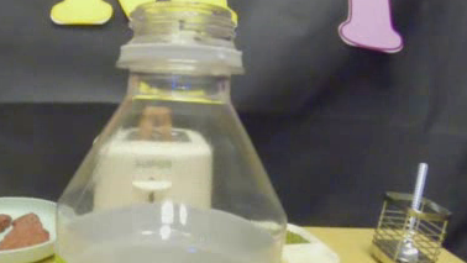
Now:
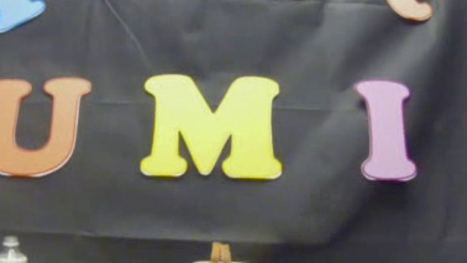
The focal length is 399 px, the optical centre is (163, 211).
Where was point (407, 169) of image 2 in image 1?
[392, 40]
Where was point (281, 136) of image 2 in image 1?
out of view
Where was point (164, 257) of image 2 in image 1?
[80, 125]
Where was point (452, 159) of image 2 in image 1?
[439, 45]
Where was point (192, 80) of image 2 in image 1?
out of view
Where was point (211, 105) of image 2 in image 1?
out of view
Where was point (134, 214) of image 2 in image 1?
[40, 72]
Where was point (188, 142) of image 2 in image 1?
out of view
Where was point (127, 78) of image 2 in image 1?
out of view
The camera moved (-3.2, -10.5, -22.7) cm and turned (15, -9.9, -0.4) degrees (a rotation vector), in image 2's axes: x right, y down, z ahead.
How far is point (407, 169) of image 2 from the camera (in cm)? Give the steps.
Same point in image 1: (392, 40)
Lens distortion: too large to triangulate
Estimated depth: about 88.5 cm
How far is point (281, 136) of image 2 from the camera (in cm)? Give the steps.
Same point in image 1: out of view, so can't triangulate
Estimated depth: about 92.6 cm
